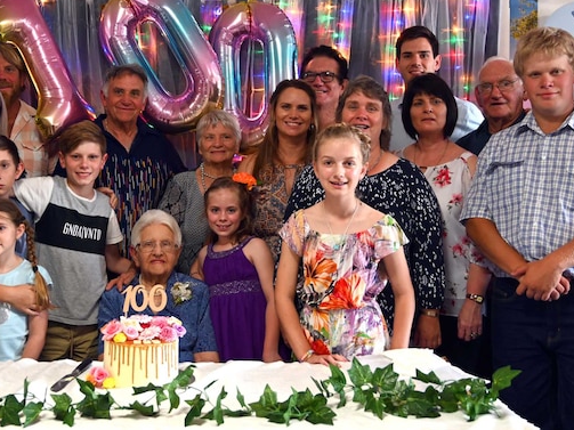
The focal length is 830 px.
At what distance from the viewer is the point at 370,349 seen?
2737 mm

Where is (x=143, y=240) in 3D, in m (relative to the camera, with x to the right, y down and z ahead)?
(-0.53, 0.09, 3.06)

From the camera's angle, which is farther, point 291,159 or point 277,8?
point 277,8

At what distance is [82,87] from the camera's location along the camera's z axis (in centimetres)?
458

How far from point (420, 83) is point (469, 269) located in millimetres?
763

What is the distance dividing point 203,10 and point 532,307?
2642mm

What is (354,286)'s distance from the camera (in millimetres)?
2701

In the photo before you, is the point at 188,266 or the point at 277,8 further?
the point at 277,8

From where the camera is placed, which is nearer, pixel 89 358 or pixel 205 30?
pixel 89 358

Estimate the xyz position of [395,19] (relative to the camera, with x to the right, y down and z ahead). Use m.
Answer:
(0.63, -1.13, 4.88)

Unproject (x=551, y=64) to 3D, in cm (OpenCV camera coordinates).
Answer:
(90, -52, 292)

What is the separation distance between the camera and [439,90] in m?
3.35

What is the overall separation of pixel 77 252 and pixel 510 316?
1.61 metres

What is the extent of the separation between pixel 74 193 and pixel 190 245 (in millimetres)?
526

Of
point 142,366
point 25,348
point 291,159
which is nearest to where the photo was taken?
point 142,366

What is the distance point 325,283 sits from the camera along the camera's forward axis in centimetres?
272

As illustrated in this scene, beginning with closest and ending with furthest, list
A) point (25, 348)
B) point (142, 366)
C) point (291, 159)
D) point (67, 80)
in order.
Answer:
1. point (142, 366)
2. point (25, 348)
3. point (291, 159)
4. point (67, 80)

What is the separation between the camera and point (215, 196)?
10.5 ft

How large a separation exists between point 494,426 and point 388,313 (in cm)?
112

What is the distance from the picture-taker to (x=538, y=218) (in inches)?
115

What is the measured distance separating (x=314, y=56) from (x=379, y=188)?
4.21 feet

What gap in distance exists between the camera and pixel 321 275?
2.72 metres

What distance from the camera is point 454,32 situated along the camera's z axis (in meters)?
4.89
